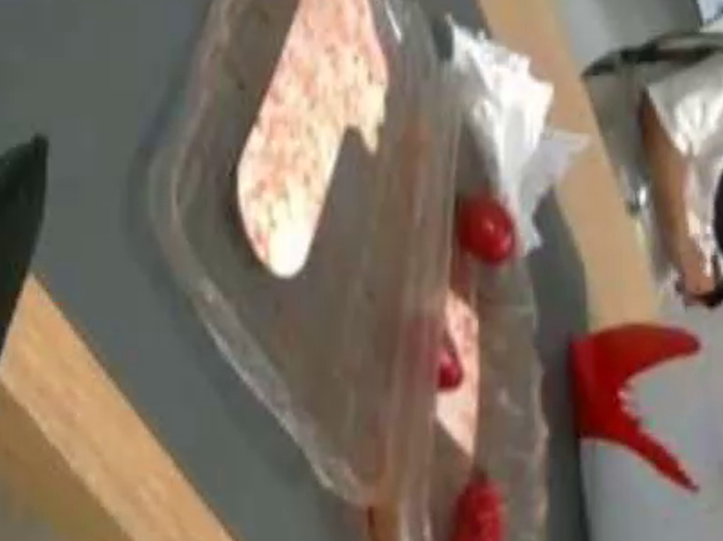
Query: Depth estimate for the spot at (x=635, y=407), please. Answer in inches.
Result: The spot at (x=635, y=407) sits about 21.6 inches away.
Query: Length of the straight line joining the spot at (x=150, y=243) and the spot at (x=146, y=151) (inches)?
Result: Estimated: 0.8 inches.
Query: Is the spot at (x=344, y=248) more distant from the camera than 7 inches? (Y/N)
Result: Y
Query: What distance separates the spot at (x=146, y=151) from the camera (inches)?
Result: Roughly 9.5 inches.
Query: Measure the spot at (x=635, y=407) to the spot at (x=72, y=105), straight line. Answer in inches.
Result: Looks like 16.5 inches.
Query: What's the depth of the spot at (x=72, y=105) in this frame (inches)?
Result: 8.6 inches.
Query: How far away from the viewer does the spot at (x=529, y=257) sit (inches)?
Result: Roughly 22.3 inches from the viewpoint.
